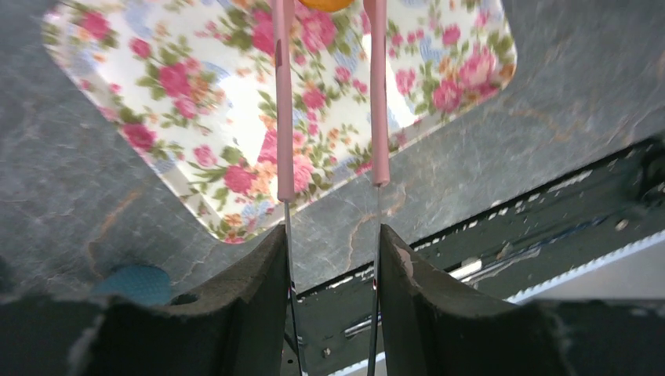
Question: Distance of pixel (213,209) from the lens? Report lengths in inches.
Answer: Around 11.9 in.

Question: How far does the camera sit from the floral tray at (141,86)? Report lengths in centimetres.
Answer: It's roughly 25.7 cm from the lens.

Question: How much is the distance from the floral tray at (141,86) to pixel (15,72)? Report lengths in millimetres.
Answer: I get 87 mm.

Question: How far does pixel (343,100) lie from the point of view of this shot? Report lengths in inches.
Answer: 11.0 in from the camera.

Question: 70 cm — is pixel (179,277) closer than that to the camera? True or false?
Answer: True

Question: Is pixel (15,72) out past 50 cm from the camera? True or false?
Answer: False

